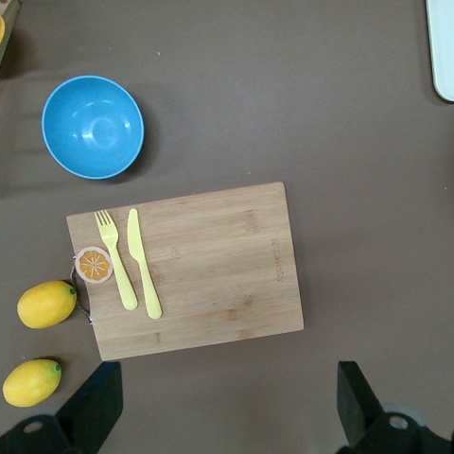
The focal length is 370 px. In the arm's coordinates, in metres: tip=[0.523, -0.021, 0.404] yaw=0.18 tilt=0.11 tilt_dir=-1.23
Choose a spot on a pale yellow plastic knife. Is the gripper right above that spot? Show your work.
Pale yellow plastic knife: at (133, 232)
Spot straight below the gripper: (242, 221)
Offset right in the image ≈ -0.163 m
Offset up in the image ≈ -0.012 m
Image right, in the arm's axes = (cos(yaw), sin(yaw)) = (cos(0.18), sin(0.18)) = (0.984, 0.179)
Image up, in the arm's axes = (-sin(yaw), cos(yaw)) = (-0.179, 0.984)
Move = offset right × image right + offset up × image up = -0.163 × (0.984, 0.179) + (-0.012) × (-0.179, 0.984) = (-0.158, -0.041) m
Goal = tip + move = (0.523, -0.021) + (-0.158, -0.041) = (0.365, -0.062) m
Length of the move = √((-0.158)² + (-0.041)²) = 0.163 m
Lined up (within 0.02 m)? 0.163 ≥ 0.02, so no
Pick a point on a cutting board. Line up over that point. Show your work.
Cutting board: at (219, 254)
Spot straight below the gripper: (242, 221)
Offset right in the image ≈ -0.035 m
Offset up in the image ≈ -0.051 m
Image right, in the arm's axes = (cos(yaw), sin(yaw)) = (cos(0.18), sin(0.18)) = (0.984, 0.179)
Image up, in the arm's axes = (-sin(yaw), cos(yaw)) = (-0.179, 0.984)
Move = offset right × image right + offset up × image up = -0.035 × (0.984, 0.179) + (-0.051) × (-0.179, 0.984) = (-0.025, -0.056) m
Goal = tip + move = (0.523, -0.021) + (-0.025, -0.056) = (0.498, -0.077) m
Length of the move = √((-0.025)² + (-0.056)²) = 0.061 m
Lined up already (within 0.02 m)? 0.061 ≥ 0.02, so no
